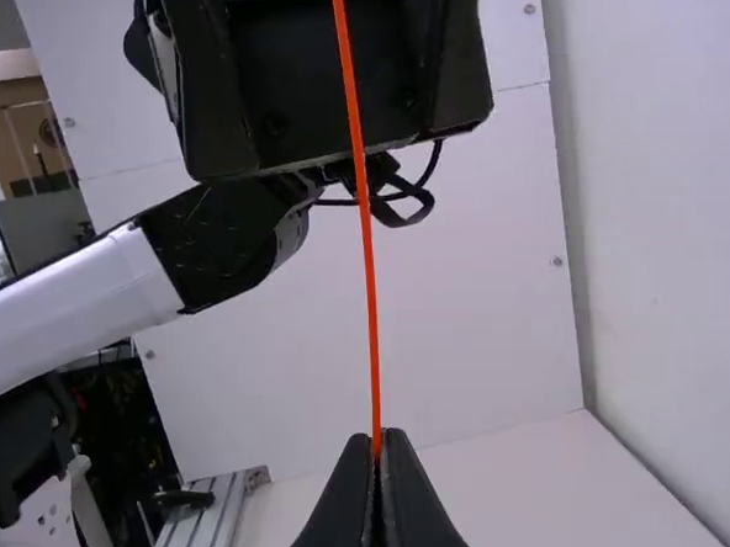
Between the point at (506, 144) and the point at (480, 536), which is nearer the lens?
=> the point at (480, 536)
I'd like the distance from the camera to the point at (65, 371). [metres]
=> 1.713m
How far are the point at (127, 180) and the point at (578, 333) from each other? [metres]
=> 0.822m
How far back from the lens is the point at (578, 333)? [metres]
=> 0.891m
